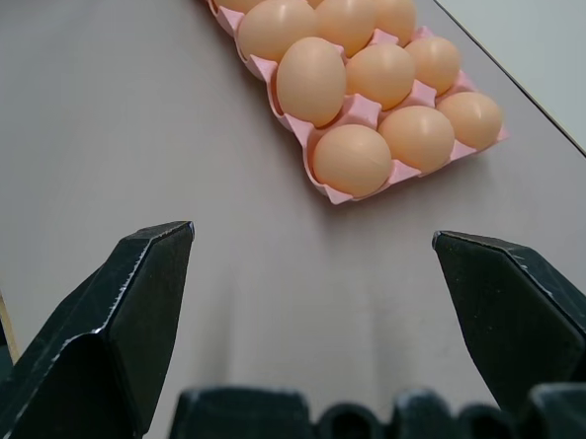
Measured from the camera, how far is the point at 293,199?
22.3 centimetres

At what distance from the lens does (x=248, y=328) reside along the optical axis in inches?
7.12

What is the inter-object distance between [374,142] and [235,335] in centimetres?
11.7

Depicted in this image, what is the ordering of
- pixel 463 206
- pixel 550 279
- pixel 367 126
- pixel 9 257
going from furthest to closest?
pixel 463 206 > pixel 367 126 > pixel 9 257 > pixel 550 279

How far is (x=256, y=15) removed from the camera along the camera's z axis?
0.22 meters

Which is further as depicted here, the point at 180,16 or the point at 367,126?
the point at 180,16

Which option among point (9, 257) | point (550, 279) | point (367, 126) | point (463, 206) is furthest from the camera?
point (463, 206)

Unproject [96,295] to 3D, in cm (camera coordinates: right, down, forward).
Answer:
(-3.1, 1.2, 6.1)

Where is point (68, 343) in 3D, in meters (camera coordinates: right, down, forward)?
(-0.031, 0.017, 0.054)

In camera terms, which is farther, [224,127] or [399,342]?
[224,127]

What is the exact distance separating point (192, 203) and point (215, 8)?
5.45 inches

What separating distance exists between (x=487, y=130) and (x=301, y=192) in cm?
11.7

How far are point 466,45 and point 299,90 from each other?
0.694 ft

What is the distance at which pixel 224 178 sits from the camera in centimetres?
21.9

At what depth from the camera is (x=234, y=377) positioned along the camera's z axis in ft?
0.56

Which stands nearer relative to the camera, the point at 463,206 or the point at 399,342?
the point at 399,342

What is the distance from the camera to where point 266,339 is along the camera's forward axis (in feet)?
0.59

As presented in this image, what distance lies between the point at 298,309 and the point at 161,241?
0.12 meters

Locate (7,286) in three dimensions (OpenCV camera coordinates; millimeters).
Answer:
(-125, 29, 167)

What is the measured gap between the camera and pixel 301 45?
0.21 meters

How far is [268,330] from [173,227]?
10.6cm

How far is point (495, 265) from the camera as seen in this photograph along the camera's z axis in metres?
0.08

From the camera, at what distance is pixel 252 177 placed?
0.22 metres
